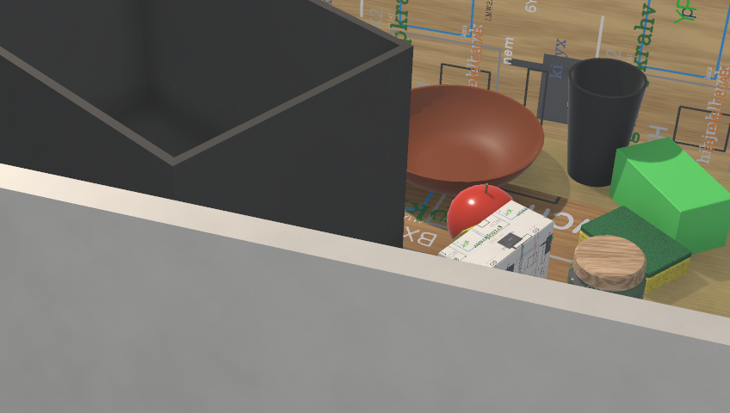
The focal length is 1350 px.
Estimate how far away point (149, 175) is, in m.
1.014
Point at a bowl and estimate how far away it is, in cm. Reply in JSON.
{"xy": [468, 138], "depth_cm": 141.3}
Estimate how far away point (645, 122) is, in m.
1.767
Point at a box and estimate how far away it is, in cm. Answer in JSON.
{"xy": [671, 194], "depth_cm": 125.5}
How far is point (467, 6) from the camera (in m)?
1.750
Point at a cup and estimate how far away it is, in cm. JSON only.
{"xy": [601, 116], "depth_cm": 130.1}
